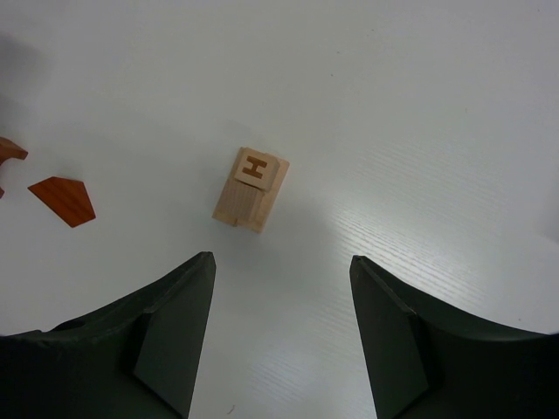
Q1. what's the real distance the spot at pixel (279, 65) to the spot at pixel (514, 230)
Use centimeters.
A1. About 27.6cm.

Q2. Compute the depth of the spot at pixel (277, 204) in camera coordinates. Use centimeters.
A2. About 33.9cm.

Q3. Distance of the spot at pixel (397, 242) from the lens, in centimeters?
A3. About 32.9cm.

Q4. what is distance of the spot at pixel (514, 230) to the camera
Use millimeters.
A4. About 320mm.

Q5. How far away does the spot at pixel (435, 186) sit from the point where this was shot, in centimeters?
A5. About 32.7cm.

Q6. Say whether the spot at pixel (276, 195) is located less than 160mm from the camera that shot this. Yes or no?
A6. No.

